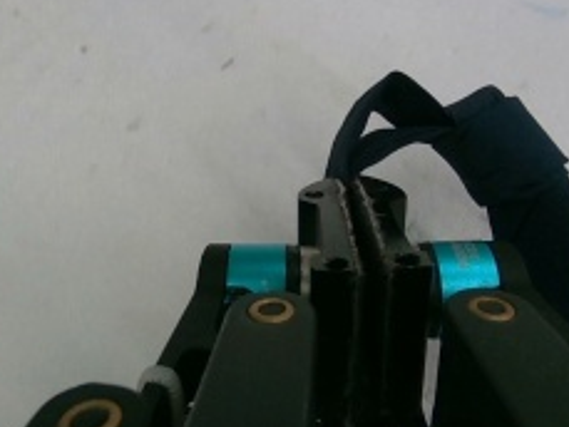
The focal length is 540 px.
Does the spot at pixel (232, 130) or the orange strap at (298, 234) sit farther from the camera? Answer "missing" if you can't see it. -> missing
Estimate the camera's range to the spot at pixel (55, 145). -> 150 mm.
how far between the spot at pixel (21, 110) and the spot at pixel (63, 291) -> 56 mm.
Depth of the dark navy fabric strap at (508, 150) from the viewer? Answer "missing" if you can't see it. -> 96 mm.
